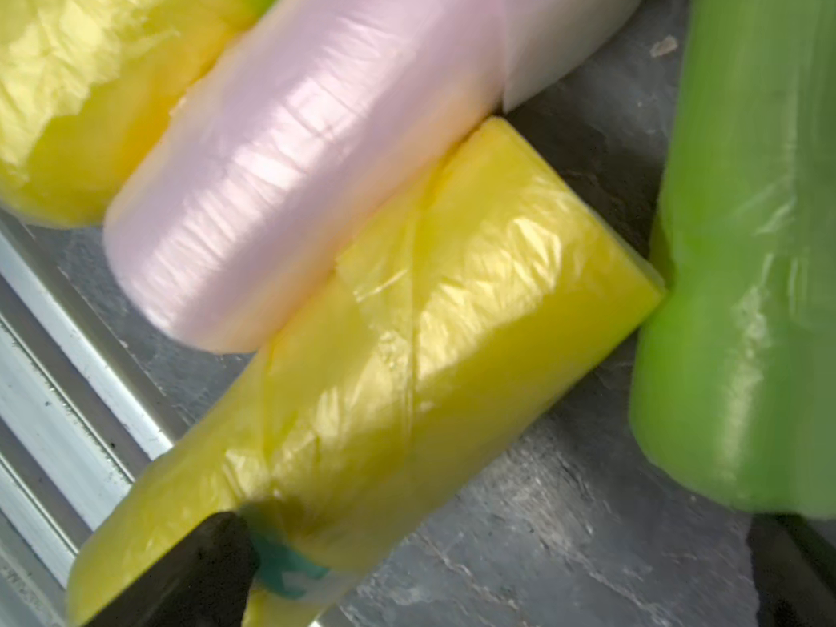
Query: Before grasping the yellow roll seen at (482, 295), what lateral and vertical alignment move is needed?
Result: 3 millimetres left; 39 millimetres up.
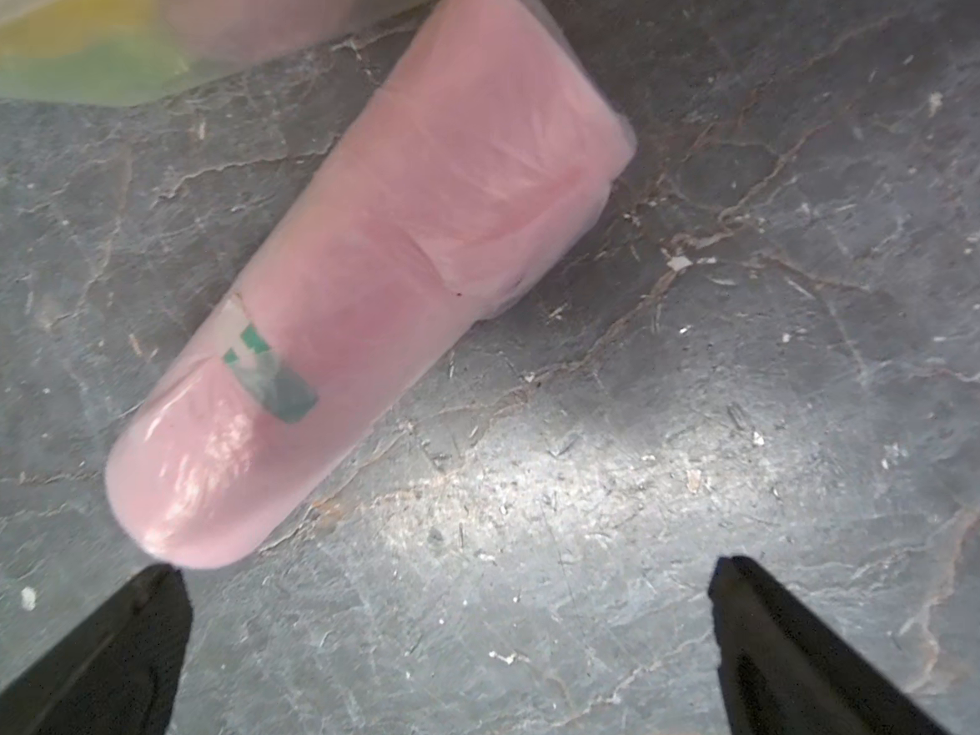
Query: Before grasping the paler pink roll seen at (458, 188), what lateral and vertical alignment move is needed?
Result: 2 millimetres right; 56 millimetres up.
